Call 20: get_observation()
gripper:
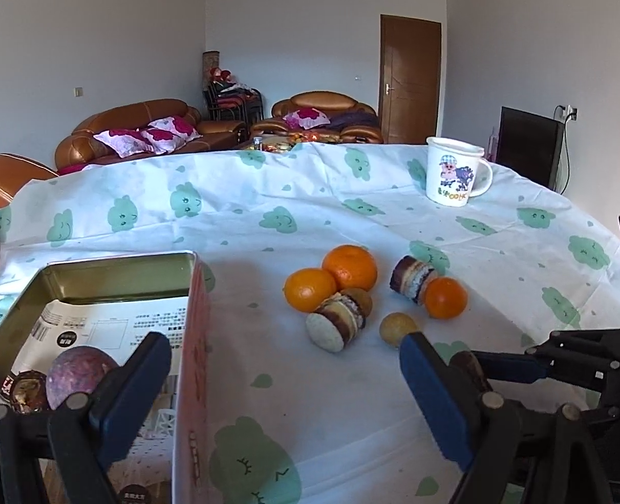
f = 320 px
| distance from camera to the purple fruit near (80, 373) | 11.5 cm |
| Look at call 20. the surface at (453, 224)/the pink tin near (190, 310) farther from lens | the surface at (453, 224) |
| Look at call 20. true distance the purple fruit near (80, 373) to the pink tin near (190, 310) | 7.4 cm |
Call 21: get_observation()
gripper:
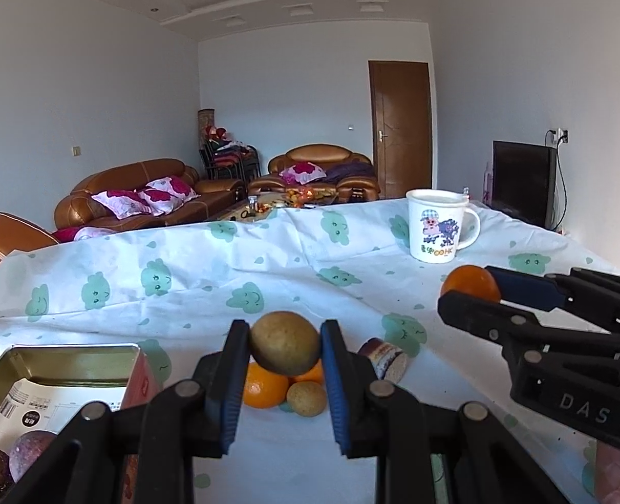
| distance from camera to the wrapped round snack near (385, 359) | 21.3 cm |
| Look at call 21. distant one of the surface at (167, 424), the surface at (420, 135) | the surface at (420, 135) |
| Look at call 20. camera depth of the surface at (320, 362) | 19.8 cm |
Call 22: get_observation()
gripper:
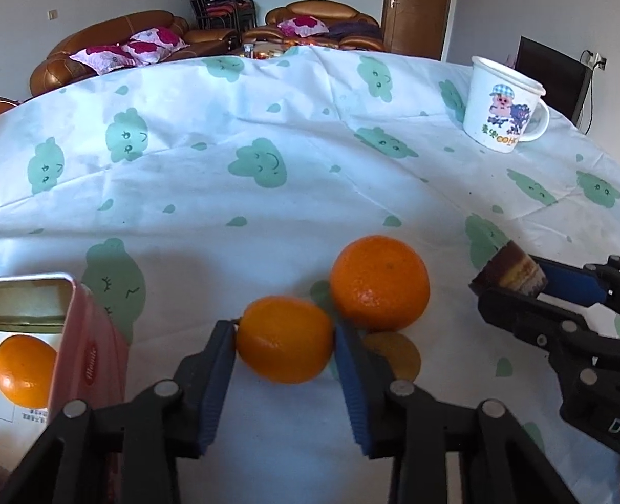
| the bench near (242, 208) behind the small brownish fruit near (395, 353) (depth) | 8.4 cm |
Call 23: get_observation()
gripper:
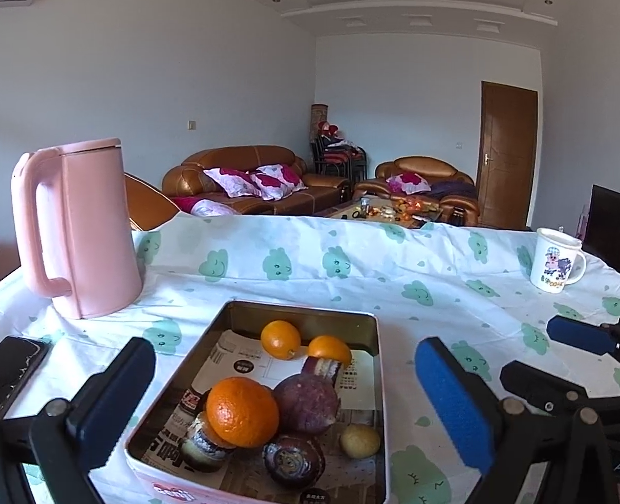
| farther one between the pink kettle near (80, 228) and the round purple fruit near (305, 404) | the pink kettle |
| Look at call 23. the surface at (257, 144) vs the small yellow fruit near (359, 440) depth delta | 344.6 cm |
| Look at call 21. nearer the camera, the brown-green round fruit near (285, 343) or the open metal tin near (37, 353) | the brown-green round fruit |
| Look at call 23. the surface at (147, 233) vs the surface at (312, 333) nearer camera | the surface at (312, 333) |
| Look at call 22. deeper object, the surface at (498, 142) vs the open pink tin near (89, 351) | the surface at (498, 142) |
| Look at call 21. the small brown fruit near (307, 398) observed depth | 19.4 cm |
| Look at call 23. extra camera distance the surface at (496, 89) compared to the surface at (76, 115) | 171.8 cm |
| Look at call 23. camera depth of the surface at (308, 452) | 16.2 cm |
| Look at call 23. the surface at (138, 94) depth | 209.7 cm |
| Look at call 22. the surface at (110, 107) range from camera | 23.7 cm |
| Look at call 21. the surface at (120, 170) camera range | 259.6 cm |
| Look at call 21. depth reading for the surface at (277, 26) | 376.6 cm |
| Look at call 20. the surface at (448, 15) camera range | 308.7 cm |
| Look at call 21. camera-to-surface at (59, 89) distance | 184.1 cm |
